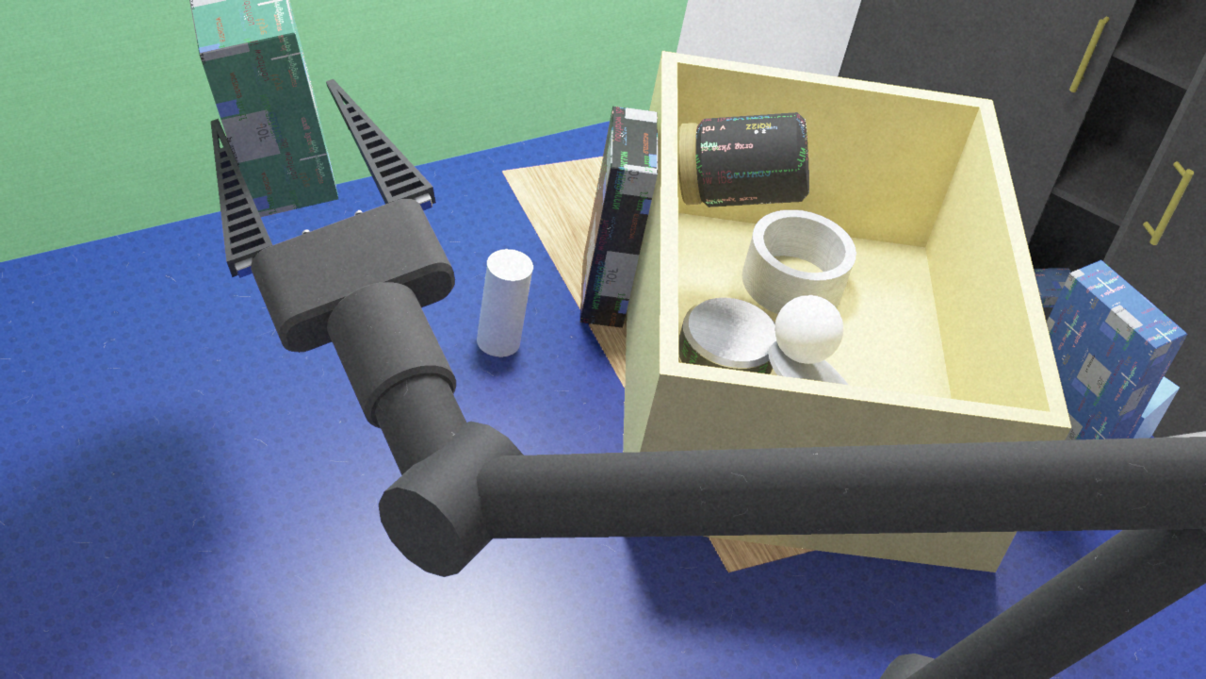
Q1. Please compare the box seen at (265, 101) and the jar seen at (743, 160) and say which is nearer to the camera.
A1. the box

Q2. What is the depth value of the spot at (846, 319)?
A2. 1.47 m

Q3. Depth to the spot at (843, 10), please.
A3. 3.61 m

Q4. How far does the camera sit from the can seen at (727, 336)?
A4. 1.38 m

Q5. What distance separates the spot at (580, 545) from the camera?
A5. 1.24 m

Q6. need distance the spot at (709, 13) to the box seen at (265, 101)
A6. 2.59 m

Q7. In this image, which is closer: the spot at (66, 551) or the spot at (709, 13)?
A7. the spot at (66, 551)

